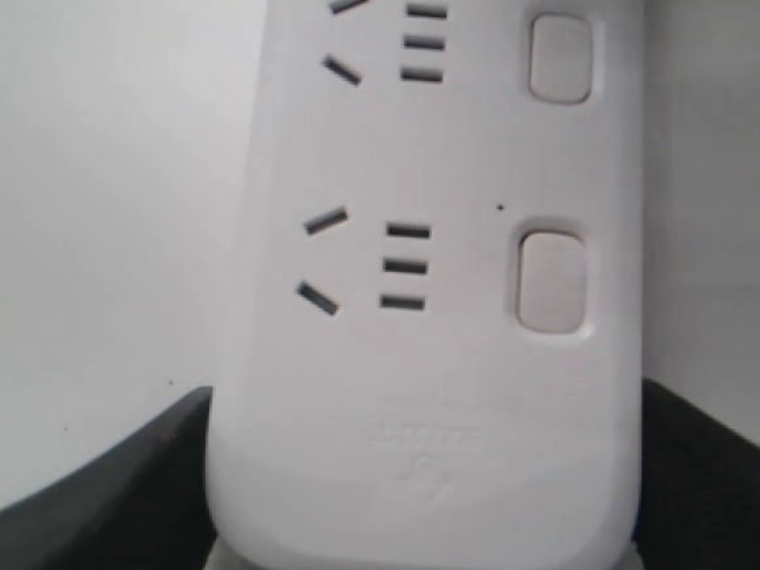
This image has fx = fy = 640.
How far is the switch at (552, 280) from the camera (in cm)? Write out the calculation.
True span ≈ 1.7 cm
Opposite edges: (550, 333), (555, 233)
Apparent span = √((555 - 550)² + (333 - 233)²) = 100 px
Depth = focal length × true span / apparent span = 640 × 1.7 / 100 = 10.9 cm
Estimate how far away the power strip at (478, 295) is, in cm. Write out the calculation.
True span ≈ 6.9 cm
Opposite edges: (230, 294), (640, 297)
Apparent span = √((640 - 230)² + (297 - 294)²) = 410 px
Depth = focal length × true span / apparent span = 640 × 6.9 / 410 = 10.8 cm
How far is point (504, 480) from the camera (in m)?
0.102
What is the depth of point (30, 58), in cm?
14.7
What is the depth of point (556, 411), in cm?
10.4
